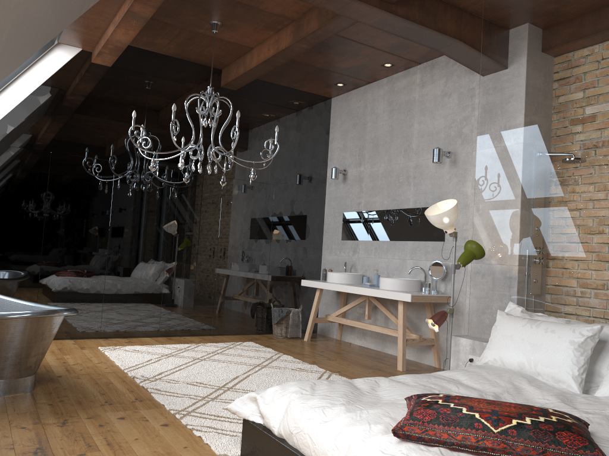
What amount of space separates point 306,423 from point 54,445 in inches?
54.4

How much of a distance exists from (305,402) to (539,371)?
5.07ft

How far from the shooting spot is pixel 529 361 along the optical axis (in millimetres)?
3206

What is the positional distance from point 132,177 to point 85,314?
161 centimetres

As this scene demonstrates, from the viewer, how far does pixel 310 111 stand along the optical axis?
7.39m

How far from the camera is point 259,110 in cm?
697

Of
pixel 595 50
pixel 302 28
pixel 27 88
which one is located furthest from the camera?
pixel 27 88

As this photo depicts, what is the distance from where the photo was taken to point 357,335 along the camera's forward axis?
6650 millimetres

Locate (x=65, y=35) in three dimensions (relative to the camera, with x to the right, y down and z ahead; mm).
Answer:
(-2461, -1989, 5435)

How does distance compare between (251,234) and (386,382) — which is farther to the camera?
(251,234)

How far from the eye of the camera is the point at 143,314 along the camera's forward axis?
6.12 meters

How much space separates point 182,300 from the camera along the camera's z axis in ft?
20.9

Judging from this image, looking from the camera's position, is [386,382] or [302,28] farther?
[302,28]

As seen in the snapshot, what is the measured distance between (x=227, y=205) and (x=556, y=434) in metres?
5.30

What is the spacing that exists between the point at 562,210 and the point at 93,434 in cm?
339

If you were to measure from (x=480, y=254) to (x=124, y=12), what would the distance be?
3.64 m

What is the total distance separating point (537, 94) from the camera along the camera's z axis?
159 inches

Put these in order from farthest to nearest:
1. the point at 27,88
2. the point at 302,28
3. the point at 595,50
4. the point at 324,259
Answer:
1. the point at 324,259
2. the point at 27,88
3. the point at 302,28
4. the point at 595,50

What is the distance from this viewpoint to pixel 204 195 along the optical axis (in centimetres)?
655

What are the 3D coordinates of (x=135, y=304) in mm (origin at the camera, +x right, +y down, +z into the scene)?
(-1950, 881, 6079)

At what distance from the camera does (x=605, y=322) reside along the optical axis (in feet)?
11.4

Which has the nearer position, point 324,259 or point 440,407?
point 440,407

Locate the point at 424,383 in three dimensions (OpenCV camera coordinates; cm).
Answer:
(66, 85, 290)
